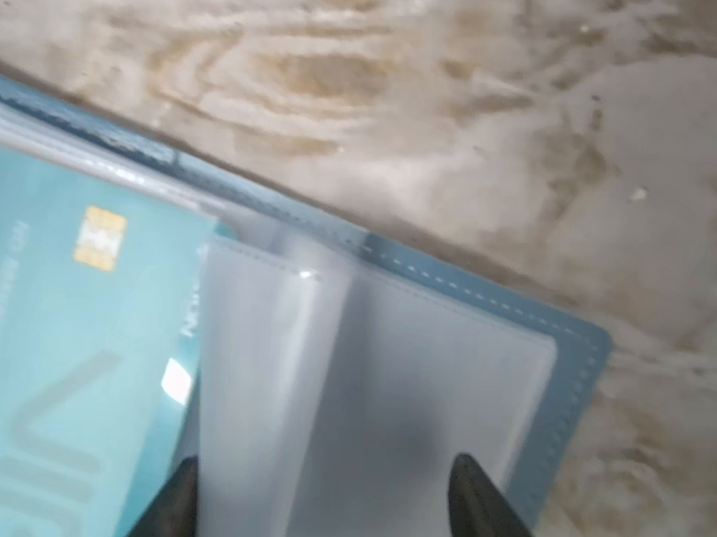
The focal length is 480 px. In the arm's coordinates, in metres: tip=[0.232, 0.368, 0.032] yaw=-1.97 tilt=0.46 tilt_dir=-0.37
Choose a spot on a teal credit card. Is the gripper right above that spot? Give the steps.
Teal credit card: at (56, 364)
Where the gripper would land: (324, 465)
Offset right in the picture: about -0.054 m
Offset up in the picture: about 0.021 m
Picture right, in the arm's axes = (cos(yaw), sin(yaw)) = (cos(-1.97), sin(-1.97)) = (-0.389, -0.921)
Picture up, in the arm's axes = (-sin(yaw), cos(yaw)) = (0.921, -0.389)
Move = offset right * picture right + offset up * picture up = -0.054 * (-0.389, -0.921) + 0.021 * (0.921, -0.389) = (0.040, 0.042) m
Target = tip + move = (0.232, 0.368) + (0.040, 0.042) = (0.272, 0.410) m
Length of the move = sqrt(0.040^2 + 0.042^2) = 0.058 m
Lined up (within 0.02 m)? 0.058 >= 0.02, so no
